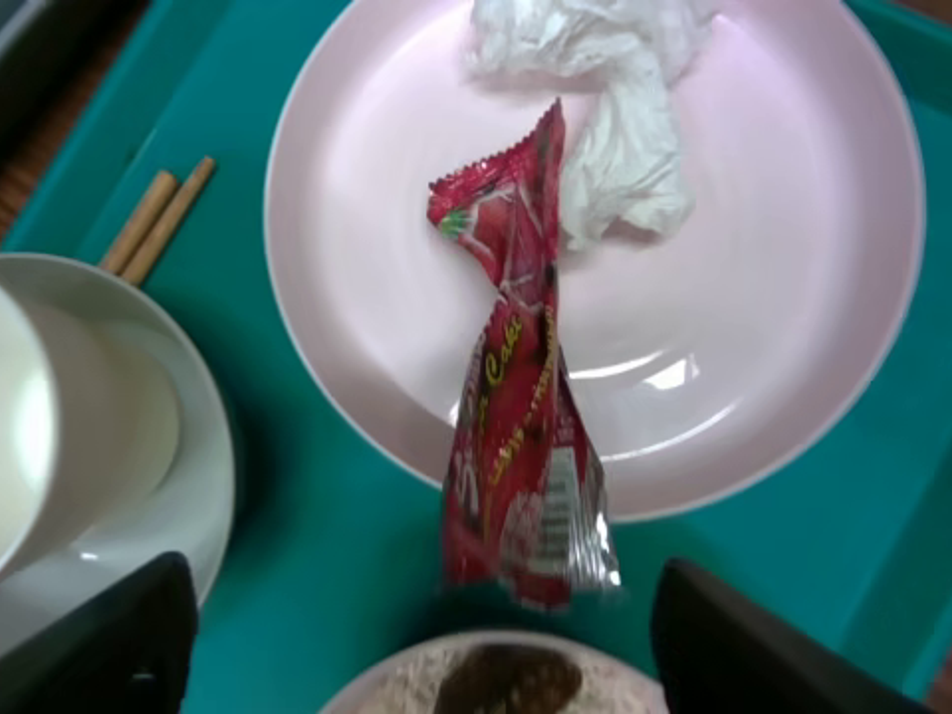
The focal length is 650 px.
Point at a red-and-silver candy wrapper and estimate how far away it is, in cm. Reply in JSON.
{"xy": [526, 498], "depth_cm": 14.7}
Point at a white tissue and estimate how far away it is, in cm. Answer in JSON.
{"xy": [631, 40], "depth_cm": 19.4}
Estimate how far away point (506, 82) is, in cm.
20.6
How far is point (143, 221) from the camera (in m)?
0.22
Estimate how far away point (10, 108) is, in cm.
22.3
